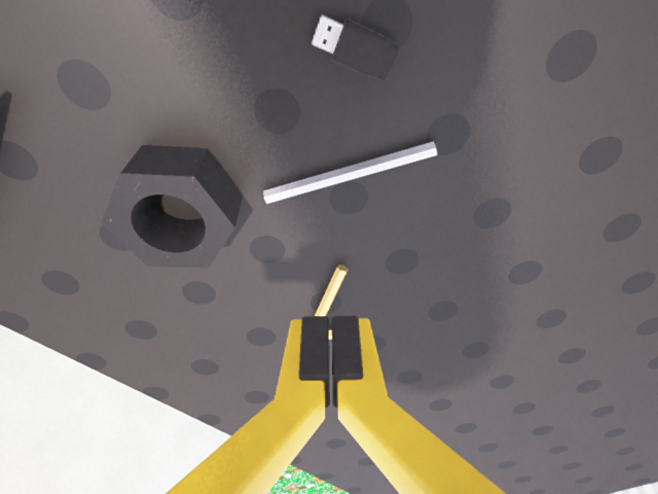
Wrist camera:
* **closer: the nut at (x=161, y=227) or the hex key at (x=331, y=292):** the nut
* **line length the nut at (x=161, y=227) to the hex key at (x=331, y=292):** 3.0 inches
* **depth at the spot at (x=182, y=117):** 5.1 inches
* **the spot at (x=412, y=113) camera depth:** 5.2 inches
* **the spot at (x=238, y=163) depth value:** 5.5 inches
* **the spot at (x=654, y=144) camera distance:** 5.6 inches
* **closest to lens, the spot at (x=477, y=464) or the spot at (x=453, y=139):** the spot at (x=453, y=139)
